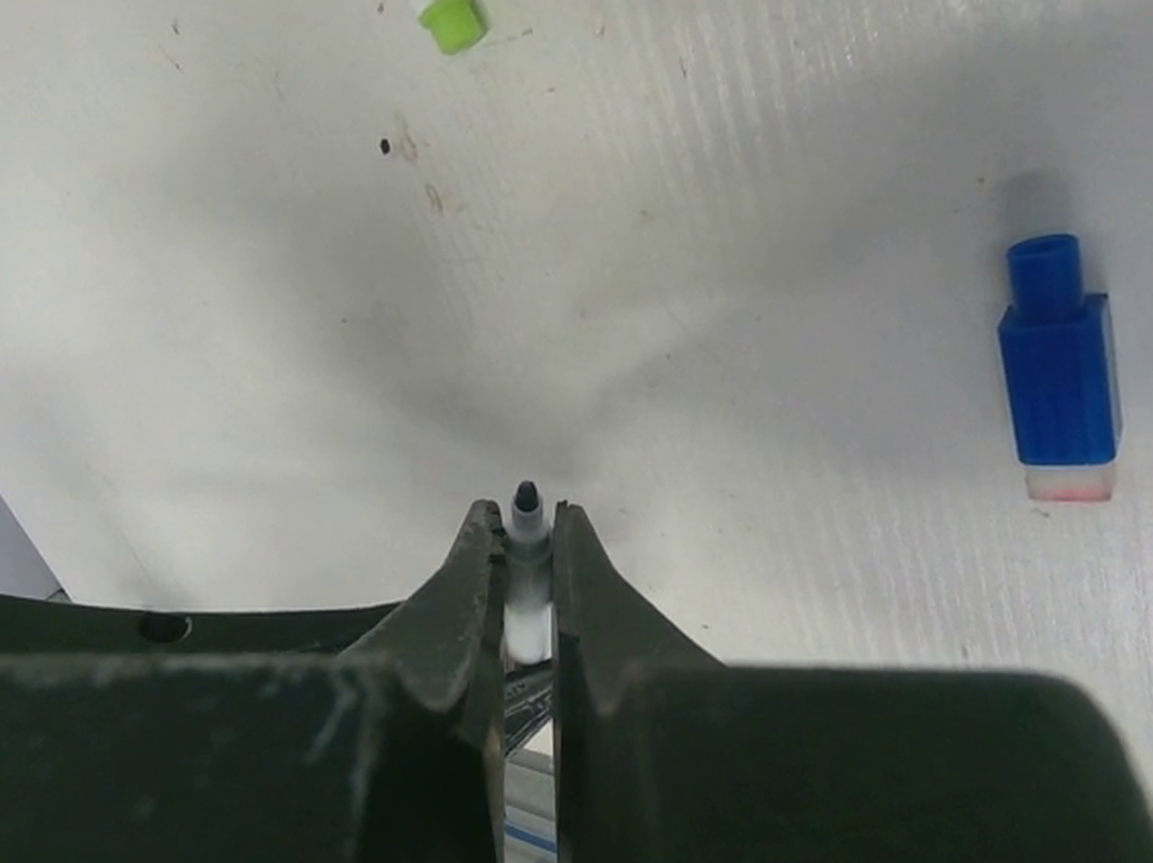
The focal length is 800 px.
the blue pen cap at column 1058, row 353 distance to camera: 11.1 cm
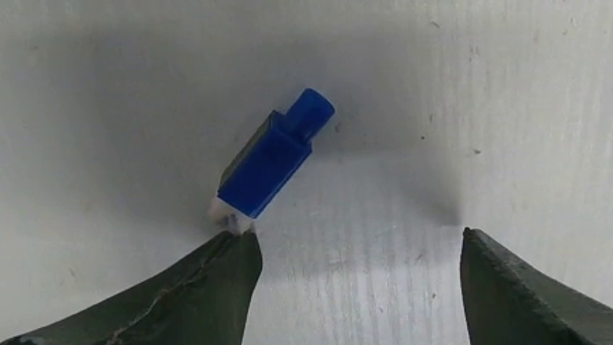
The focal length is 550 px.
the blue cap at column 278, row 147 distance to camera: 13.0 cm
